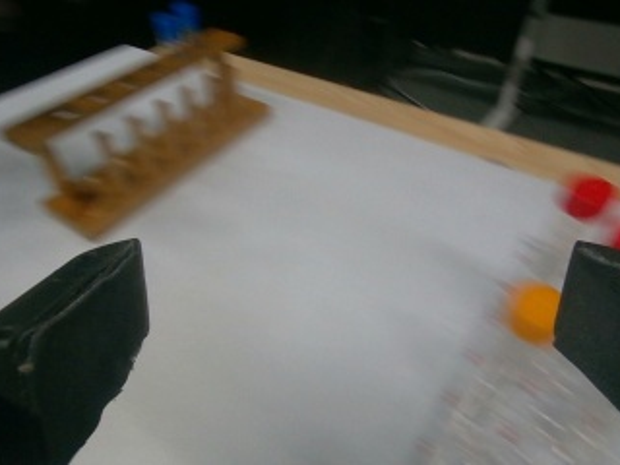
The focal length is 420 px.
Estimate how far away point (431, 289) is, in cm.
30.2
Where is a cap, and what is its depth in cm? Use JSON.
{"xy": [591, 192], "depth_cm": 18.1}
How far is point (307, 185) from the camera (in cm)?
39.0
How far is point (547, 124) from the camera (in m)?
1.64
